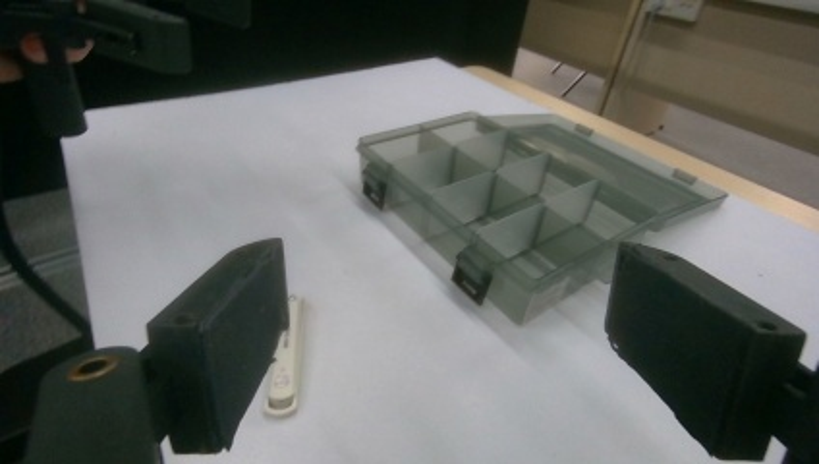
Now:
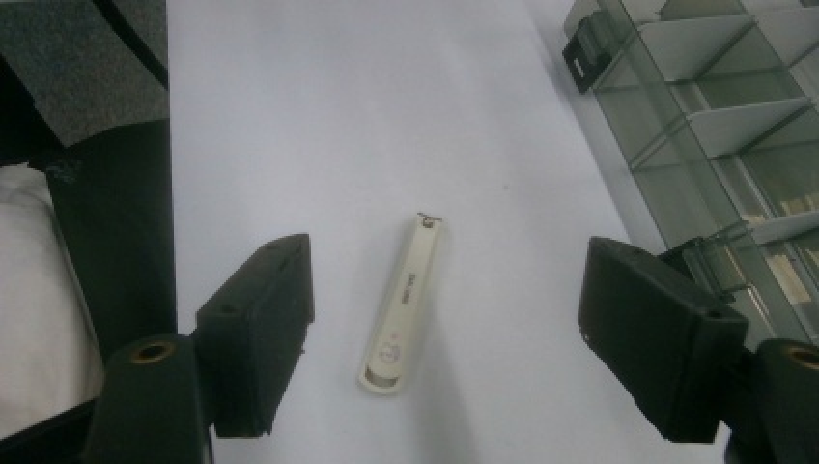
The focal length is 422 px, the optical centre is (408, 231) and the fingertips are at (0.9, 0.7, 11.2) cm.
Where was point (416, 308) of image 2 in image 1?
[294, 351]
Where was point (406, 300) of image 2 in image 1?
[286, 345]
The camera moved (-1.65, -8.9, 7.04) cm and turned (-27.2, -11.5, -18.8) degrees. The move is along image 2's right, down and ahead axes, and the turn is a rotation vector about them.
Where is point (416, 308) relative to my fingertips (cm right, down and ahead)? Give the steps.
In image 1: (294, 351)
Lens distortion: small
With the camera's turn undone = (294, 351) rotated by (27.2, 11.5, 18.8) degrees = (383, 121)
Parallax in y = 121 - 308 = -187 px
Pixels from centre = 121 - 231 = -110 px
Depth = (focal length * move down - pixels from centre * move ahead) / parallax = (422 * (-8.9) - (-110) * 7.04) / (-187) = (-3755.8 - (-774.4)) / (-187) = -2981.4 / (-187) = 15.9 cm
Right of the camera = (x - centre x) * depth / focal length = (416 - 408) * 15.9 / 422 = 0.3 cm
Down from the camera = (y - centre y) * depth / focal length = (308 - 231) * 15.9 / 422 = 2.9 cm
From the fingertips = (right, down, depth) - fingertips = (0.3, 2.9, 15.9) - (0.9, 0.7, 11.2) = (-0.6, 2.2, 4.7) cm
If I closed now, would that point be between the fingertips? no
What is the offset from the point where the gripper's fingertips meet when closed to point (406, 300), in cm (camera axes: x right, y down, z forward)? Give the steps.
In image 1: (286, 345)
Lens distortion: small
With the camera's turn undone = (286, 345) rotated by (27.2, 11.5, 18.8) degrees = (377, 113)
Parallax in y = 113 - 300 = -187 px
Pixels from centre = 113 - 231 = -118 px
Depth = (focal length * move down - pixels from centre * move ahead) / parallax = (422 * (-8.9) - (-118) * 7.04) / (-187) = (-3755.8 - (-830.72)) / (-187) = -2925.08 / (-187) = 15.6 cm
Right of the camera = (x - centre x) * depth / focal length = (406 - 408) * 15.6 / 422 = -0.1 cm
Down from the camera = (y - centre y) * depth / focal length = (300 - 231) * 15.6 / 422 = 2.6 cm
From the fingertips = (right, down, depth) - fingertips = (-0.1, 2.6, 15.6) - (0.9, 0.7, 11.2) = (-1.0, 1.9, 4.4) cm
If I closed now, would that point be between the fingertips? no
